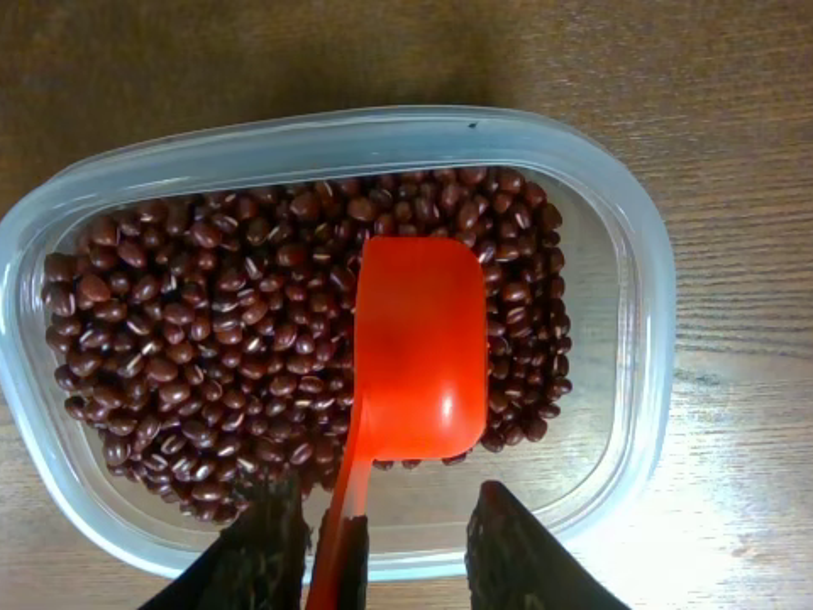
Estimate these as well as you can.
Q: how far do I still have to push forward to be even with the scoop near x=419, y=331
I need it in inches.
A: 1.5 in more.
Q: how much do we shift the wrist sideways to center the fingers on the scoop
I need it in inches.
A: 0.2 in to the right to line up with the scoop.
